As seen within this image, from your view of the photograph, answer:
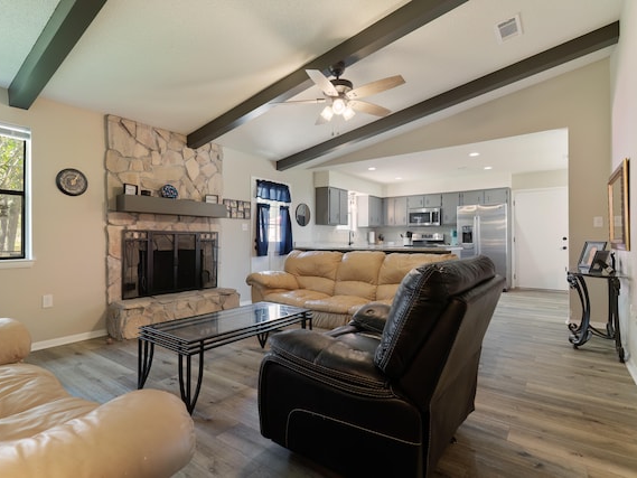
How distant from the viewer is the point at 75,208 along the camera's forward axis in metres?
3.56

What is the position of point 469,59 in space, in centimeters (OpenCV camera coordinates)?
(168, -200, 383)

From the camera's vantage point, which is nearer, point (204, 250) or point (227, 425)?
point (227, 425)

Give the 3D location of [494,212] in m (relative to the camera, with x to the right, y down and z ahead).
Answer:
(3.65, -0.56, 7.18)

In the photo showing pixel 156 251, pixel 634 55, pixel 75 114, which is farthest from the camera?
pixel 156 251

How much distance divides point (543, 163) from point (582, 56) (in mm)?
2833

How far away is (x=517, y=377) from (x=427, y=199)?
235 inches

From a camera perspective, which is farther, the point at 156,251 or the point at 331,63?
the point at 156,251

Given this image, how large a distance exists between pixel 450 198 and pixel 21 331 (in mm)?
7857

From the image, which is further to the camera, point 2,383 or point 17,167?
point 17,167

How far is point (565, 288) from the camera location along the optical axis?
688cm

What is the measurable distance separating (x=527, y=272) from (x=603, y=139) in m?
3.72

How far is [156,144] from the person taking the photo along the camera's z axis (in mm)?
4260

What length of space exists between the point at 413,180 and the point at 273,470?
7.64m

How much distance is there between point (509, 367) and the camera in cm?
296

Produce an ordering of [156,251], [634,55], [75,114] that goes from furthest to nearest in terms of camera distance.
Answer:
1. [156,251]
2. [75,114]
3. [634,55]

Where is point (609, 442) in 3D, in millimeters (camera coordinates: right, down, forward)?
(1588, 1114, 1910)

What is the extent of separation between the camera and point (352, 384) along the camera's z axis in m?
1.42

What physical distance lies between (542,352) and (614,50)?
340 centimetres

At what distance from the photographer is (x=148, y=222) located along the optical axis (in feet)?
13.7

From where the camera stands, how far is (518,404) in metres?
2.31

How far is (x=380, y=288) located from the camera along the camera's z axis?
382 centimetres

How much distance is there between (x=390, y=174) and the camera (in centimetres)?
746
